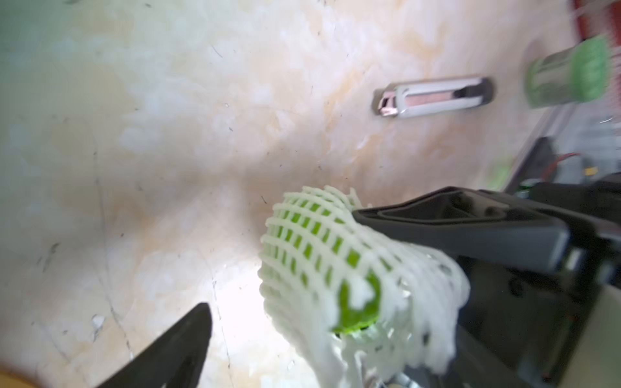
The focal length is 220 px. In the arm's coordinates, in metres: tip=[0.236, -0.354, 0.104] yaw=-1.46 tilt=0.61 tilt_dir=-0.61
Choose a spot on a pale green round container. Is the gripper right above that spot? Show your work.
Pale green round container: pixel (570, 76)
Spot straight below the gripper: (268, 256)
Offset right in the image ~ 0.348 m
Offset up in the image ~ 0.173 m
Image right, in the arm's axes = (cos(yaw), sin(yaw)) = (cos(-1.46), sin(-1.46)) = (0.111, -0.994)
Image up, in the arm's axes = (-sin(yaw), cos(yaw)) = (0.994, 0.111)
Move = offset right * image right + offset up * image up = 0.348 * (0.111, -0.994) + 0.173 * (0.994, 0.111) = (0.211, -0.327) m
New position = tip + move = (0.236, -0.354) + (0.211, -0.327) = (0.447, -0.681) m
Length of the move = sqrt(0.211**2 + (-0.327)**2) = 0.389 m
Lined up (within 0.02 m)? 0.389 >= 0.02, so no
